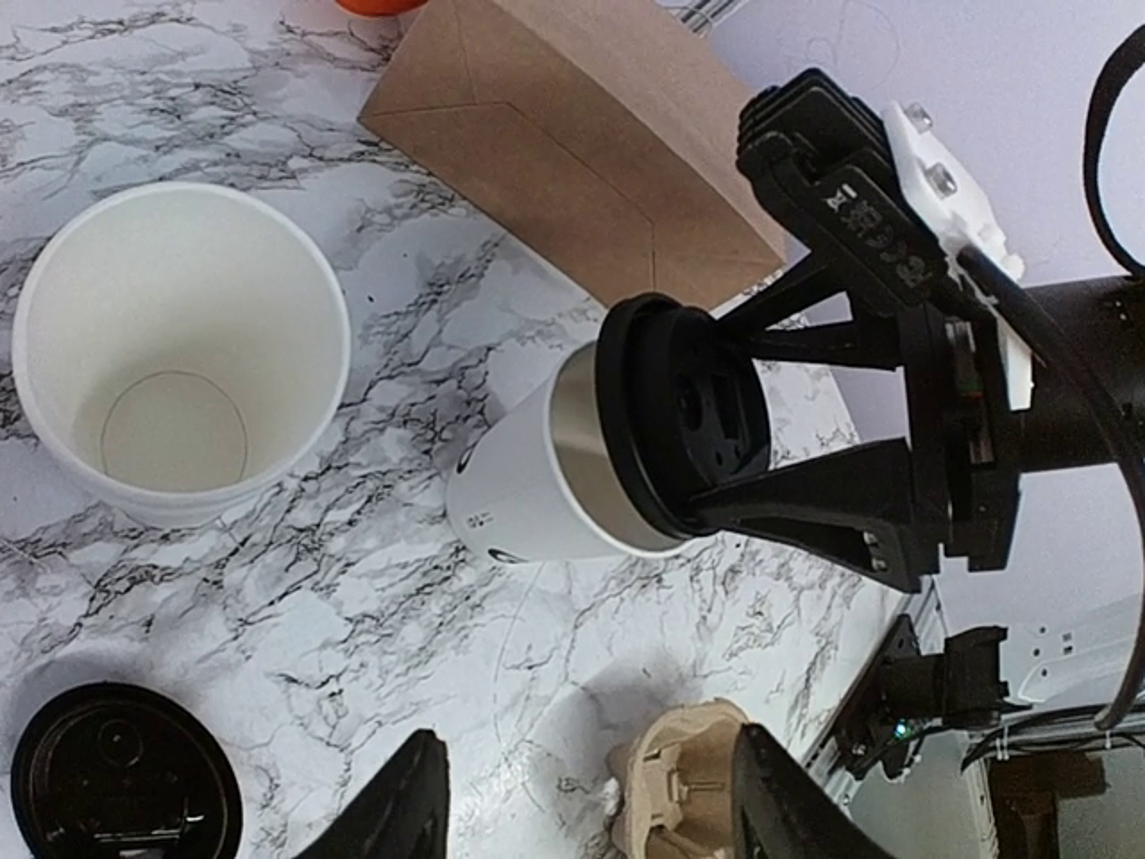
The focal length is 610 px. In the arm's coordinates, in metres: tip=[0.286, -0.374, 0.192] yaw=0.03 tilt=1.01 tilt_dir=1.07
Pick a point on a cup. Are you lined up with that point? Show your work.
Cup: at (181, 331)
Where the gripper would land if lowered straight down: (321, 696)
Gap right in the picture ≈ -0.084 m
Gap up in the picture ≈ 0.122 m
Picture right, in the arm's axes = (cos(yaw), sin(yaw)) = (cos(0.03), sin(0.03)) = (1.000, 0.030)
Picture up, in the arm's axes = (-sin(yaw), cos(yaw)) = (-0.030, 1.000)
Move = gap right × picture right + gap up × picture up = -0.084 × (1.000, 0.030) + 0.122 × (-0.030, 1.000) = (-0.088, 0.119) m
Target = tip + move = (0.286, -0.374) + (-0.088, 0.119) = (0.198, -0.255) m
Length of the move = √((-0.088)² + 0.119²) = 0.148 m
Lined up (within 0.02 m)? 0.148 ≥ 0.02, so no
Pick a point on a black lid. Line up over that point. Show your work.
Black lid: at (117, 770)
Where the gripper would land if lowered straight down: (321, 696)
Gap right in the picture ≈ -0.086 m
Gap up in the picture ≈ -0.040 m
Picture right, in the arm's axes = (cos(yaw), sin(yaw)) = (cos(0.03), sin(0.03)) = (1.000, 0.030)
Picture up, in the arm's axes = (-sin(yaw), cos(yaw)) = (-0.030, 1.000)
Move = gap right × picture right + gap up × picture up = -0.086 × (1.000, 0.030) + (-0.040) × (-0.030, 1.000) = (-0.085, -0.043) m
Target = tip + move = (0.286, -0.374) + (-0.085, -0.043) = (0.201, -0.417) m
Length of the move = √((-0.085)² + (-0.043)²) = 0.095 m
Lined up to begin with (within 0.02 m)? 0.095 ≥ 0.02, so no
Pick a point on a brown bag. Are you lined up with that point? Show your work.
Brown bag: at (578, 117)
Where the gripper would land if lowered straight down: (321, 696)
Gap right in the picture ≈ 0.064 m
Gap up in the picture ≈ 0.292 m
Picture right, in the arm's axes = (cos(yaw), sin(yaw)) = (cos(0.03), sin(0.03)) = (1.000, 0.030)
Picture up, in the arm's axes = (-sin(yaw), cos(yaw)) = (-0.030, 1.000)
Move = gap right × picture right + gap up × picture up = 0.064 × (1.000, 0.030) + 0.292 × (-0.030, 1.000) = (0.055, 0.294) m
Target = tip + move = (0.286, -0.374) + (0.055, 0.294) = (0.341, -0.080) m
Length of the move = √(0.055² + 0.294²) = 0.299 m
Lined up (within 0.02 m)? 0.299 ≥ 0.02, so no
